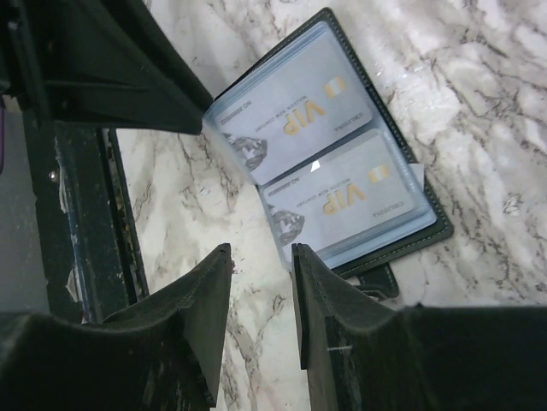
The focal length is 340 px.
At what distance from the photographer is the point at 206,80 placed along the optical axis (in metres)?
0.28

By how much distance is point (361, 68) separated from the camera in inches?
8.38

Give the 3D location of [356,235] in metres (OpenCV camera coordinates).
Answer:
(0.048, 0.016, 0.199)

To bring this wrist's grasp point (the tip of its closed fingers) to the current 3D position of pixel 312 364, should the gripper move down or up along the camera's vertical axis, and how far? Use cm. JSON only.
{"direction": "down", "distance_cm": 2.1}

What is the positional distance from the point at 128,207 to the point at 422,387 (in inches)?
13.01

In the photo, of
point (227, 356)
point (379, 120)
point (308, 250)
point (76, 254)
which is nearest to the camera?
point (308, 250)

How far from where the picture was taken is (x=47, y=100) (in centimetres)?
17.2

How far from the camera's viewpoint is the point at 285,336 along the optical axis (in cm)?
23.0

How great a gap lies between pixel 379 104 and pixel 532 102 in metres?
0.08

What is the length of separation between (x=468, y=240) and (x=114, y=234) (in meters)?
0.30

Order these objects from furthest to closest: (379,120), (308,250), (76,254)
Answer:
1. (76,254)
2. (379,120)
3. (308,250)

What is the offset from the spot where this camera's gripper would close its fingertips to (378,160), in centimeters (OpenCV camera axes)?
(6.6, -4.7, 4.8)

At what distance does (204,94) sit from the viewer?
0.21 meters

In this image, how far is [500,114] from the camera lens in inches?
7.03

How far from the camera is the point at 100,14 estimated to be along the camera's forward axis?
0.15 metres

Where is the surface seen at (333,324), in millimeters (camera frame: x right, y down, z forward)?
(11, 22, 63)

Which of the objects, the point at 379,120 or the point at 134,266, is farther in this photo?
the point at 134,266

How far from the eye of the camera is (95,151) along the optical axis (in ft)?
1.15

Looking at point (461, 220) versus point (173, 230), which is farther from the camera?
point (173, 230)

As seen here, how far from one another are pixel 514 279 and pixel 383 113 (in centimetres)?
11.6

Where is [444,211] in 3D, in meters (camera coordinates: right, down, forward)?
(0.095, 0.002, 0.187)

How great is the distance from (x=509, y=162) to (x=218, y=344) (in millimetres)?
171

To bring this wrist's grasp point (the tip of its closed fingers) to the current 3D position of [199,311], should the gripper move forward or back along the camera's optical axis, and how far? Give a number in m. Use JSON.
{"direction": "back", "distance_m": 0.059}

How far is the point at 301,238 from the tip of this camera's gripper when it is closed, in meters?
0.07

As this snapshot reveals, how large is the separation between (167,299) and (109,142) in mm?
308

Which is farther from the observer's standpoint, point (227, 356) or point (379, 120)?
point (227, 356)

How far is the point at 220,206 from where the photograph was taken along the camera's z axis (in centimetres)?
26.5
